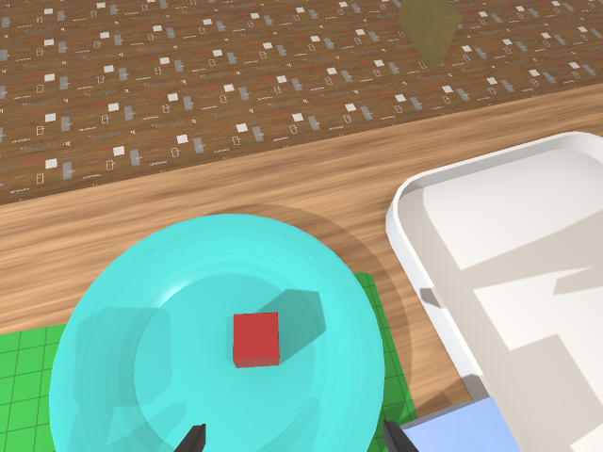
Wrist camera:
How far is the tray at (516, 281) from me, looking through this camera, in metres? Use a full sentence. Along the camera's viewing axis, the tray at (516, 281) is 0.299 m out.
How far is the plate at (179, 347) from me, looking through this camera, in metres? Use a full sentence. Along the camera's viewing axis, the plate at (179, 347) is 0.258 m out.
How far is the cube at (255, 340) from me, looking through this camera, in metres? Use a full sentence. Along the camera's viewing axis, the cube at (255, 340) is 0.236 m out.
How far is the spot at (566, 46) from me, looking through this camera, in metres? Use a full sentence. Along the camera's viewing axis, the spot at (566, 46) is 1.729 m out.
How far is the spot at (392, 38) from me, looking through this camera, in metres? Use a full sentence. Along the camera's viewing axis, the spot at (392, 38) is 1.679 m out.
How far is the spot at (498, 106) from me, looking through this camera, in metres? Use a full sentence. Along the camera's viewing axis, the spot at (498, 106) is 0.399 m out.
